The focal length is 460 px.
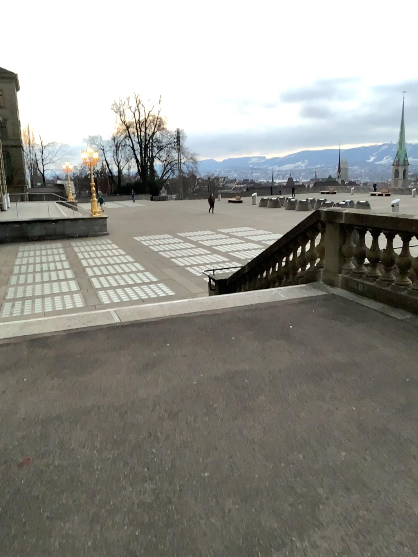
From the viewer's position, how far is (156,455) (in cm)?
270

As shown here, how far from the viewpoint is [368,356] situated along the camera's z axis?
13.3 ft

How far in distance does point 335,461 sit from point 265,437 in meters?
0.44

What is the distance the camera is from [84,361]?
415 centimetres

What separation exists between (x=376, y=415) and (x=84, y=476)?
1873mm

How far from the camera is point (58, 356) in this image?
4266mm

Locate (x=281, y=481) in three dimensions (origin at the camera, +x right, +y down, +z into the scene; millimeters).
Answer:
(381, 1093, 2422)

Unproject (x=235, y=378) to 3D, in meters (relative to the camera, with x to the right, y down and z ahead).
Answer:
(0.22, 0.85, 3.71)

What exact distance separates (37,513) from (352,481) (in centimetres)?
159

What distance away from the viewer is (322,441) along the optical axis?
2.78 metres

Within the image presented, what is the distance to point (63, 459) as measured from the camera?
2.69 m

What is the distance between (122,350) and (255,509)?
2.46m

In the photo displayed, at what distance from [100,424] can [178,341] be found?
1635 millimetres

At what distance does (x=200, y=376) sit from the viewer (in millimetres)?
3783

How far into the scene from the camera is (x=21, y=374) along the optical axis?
3.90 metres

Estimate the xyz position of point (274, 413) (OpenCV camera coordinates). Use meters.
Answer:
(0.45, 0.96, 3.13)

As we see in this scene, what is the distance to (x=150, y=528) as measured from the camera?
2.12m
